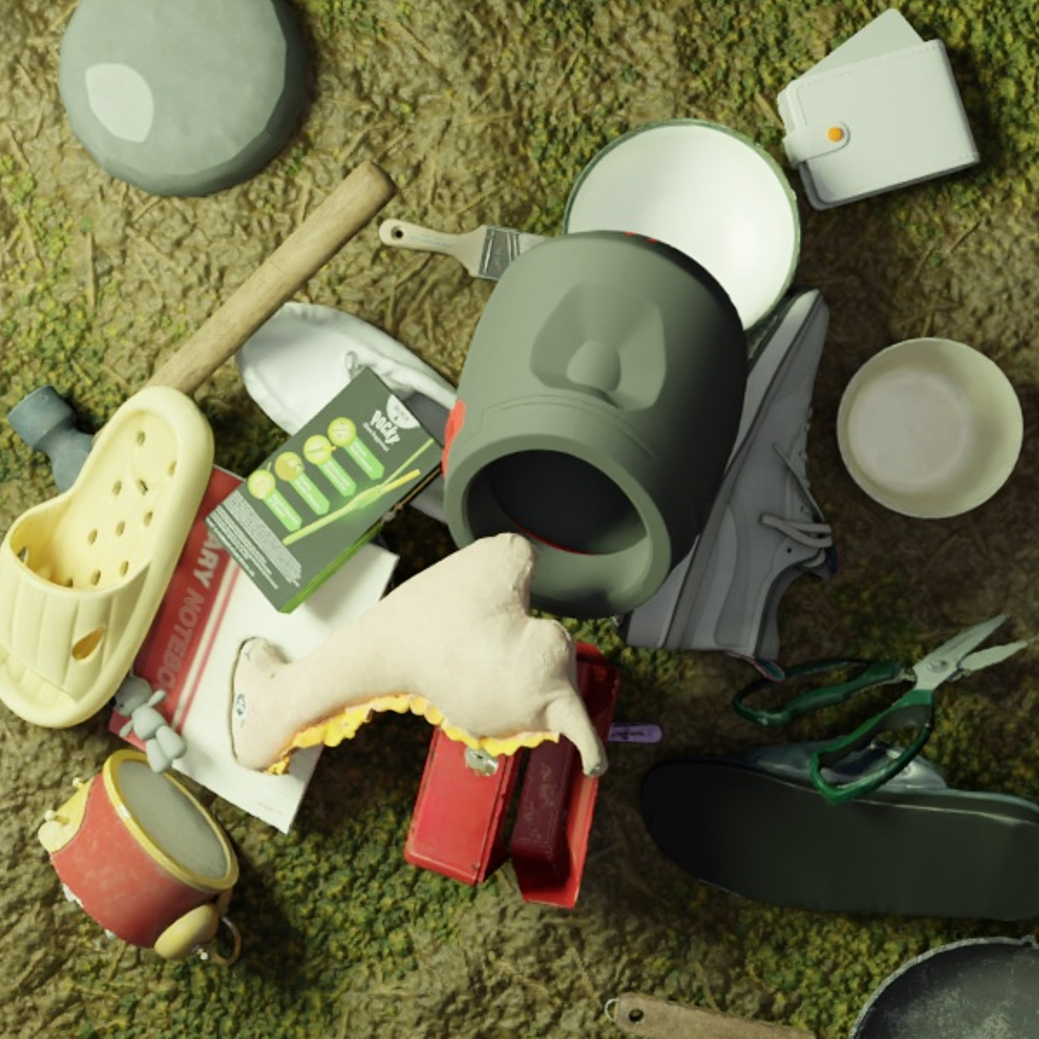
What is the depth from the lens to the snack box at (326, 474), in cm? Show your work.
Edge pixels: (261, 592), (446, 416)
True size parallel to the image plane ~ 16.5 cm
Size in the image = sqrt((446 - 261)**2 + (592 - 416)**2) = 255 px
Focal length ~ 1590 px
Distance from the camera = focal length * true size / size in the image = 1590 * 16.5 / 255 = 102.9 cm
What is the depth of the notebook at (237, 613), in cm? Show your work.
Edge pixels: (371, 543), (259, 820)
True size parallel to the image plane ~ 20.2 cm
Size in the image = sqrt((371 - 259)**2 + (820 - 543)**2) = 299 px
Distance from the camera = focal length * true size / size in the image = 1590 * 20.2 / 299 = 107.4 cm
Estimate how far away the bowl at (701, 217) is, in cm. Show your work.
Edge pixels: (586, 167), (793, 276)
True size parallel to the image plane ~ 15.6 cm
Size in the image = sqrt((793 - 586)**2 + (276 - 167)**2) = 234 px
Distance from the camera = focal length * true size / size in the image = 1590 * 15.6 / 234 = 106.0 cm
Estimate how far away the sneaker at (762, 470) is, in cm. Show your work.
Edge pixels: (817, 291), (647, 647)
True size parallel to the image plane ~ 25.9 cm
Size in the image = sqrt((817 - 647)**2 + (647 - 291)**2) = 395 px
Distance from the camera = focal length * true size / size in the image = 1590 * 25.9 / 395 = 104.3 cm
